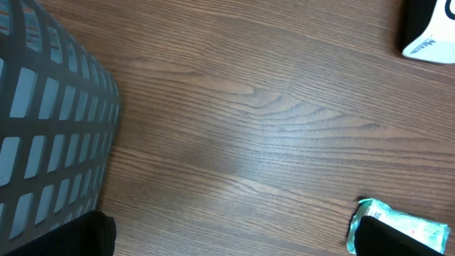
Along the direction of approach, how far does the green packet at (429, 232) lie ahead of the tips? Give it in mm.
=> Around 182 mm.
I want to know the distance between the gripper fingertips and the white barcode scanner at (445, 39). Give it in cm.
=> Around 36.7 cm.
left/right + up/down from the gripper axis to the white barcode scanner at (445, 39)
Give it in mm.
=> 257 mm to the right and 40 mm up.
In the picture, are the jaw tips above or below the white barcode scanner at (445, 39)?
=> Below.
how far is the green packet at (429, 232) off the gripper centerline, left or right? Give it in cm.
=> 26.5 cm to the right.
